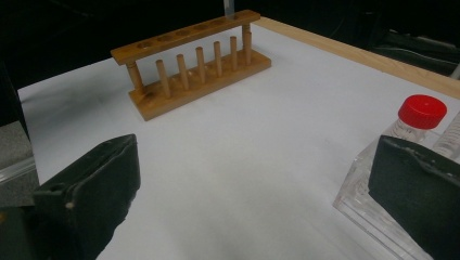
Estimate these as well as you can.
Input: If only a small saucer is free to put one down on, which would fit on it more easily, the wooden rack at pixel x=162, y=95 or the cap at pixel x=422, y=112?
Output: the cap
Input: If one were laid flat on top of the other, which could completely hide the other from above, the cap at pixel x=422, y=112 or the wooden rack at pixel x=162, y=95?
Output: the wooden rack
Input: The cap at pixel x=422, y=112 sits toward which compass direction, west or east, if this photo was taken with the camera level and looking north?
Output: east
